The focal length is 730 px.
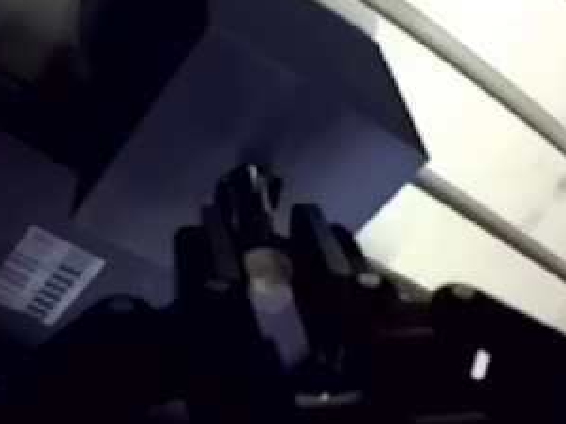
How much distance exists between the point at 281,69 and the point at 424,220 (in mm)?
154

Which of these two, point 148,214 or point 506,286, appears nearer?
point 148,214

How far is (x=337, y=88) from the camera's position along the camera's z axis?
0.192 metres

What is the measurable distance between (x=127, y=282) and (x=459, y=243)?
0.491 feet

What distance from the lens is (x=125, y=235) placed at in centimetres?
20.5

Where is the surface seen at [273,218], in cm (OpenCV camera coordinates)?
(-0.3, 0.2, 20.4)

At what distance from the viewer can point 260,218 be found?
0.185 m

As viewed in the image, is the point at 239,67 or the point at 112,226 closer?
the point at 239,67

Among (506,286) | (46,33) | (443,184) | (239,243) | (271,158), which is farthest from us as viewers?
(506,286)

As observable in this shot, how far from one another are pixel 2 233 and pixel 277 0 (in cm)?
15.1

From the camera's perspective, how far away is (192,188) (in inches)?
7.78

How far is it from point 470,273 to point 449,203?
0.145 ft

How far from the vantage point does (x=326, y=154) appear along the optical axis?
0.196 metres

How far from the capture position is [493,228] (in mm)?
331

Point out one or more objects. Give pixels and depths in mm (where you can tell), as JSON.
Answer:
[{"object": "dark blue-grey square block", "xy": [176, 84], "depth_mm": 178}, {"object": "pale metal bolt", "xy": [265, 264]}]

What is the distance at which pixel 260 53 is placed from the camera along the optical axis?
17.8 cm

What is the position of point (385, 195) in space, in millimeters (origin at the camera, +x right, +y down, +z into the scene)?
(29, -4, 207)

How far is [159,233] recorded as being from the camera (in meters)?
0.205
